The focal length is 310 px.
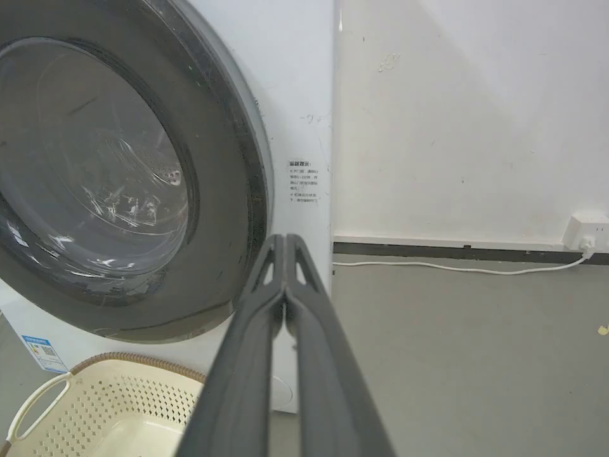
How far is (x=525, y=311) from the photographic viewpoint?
798 mm

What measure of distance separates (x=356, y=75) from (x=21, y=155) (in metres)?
0.69

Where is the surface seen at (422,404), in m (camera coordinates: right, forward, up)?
(0.223, 0.606, -0.334)

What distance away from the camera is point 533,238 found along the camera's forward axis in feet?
3.03

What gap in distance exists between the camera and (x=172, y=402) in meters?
0.53

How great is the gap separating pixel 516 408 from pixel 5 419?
99.1 centimetres

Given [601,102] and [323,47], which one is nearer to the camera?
[323,47]

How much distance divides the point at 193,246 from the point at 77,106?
0.739 feet

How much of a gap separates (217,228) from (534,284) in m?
0.91

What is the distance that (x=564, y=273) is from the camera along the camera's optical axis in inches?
35.90

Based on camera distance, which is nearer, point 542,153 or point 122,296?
point 122,296

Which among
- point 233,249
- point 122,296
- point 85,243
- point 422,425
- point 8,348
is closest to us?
point 233,249

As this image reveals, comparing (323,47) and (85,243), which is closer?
(323,47)

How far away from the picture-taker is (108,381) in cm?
52.6

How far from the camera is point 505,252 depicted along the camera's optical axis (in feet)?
3.09

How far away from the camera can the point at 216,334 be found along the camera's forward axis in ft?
1.53

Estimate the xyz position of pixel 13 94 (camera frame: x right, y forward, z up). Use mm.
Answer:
(-352, 333, 163)

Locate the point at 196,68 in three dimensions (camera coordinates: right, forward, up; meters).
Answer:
(-0.088, 0.245, 0.132)

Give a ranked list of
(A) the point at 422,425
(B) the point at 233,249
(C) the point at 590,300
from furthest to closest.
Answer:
(C) the point at 590,300 → (A) the point at 422,425 → (B) the point at 233,249

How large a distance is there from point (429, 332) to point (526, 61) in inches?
25.41

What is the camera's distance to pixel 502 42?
0.69 meters

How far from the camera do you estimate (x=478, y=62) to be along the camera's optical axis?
0.72 metres

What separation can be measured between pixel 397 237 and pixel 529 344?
1.327ft
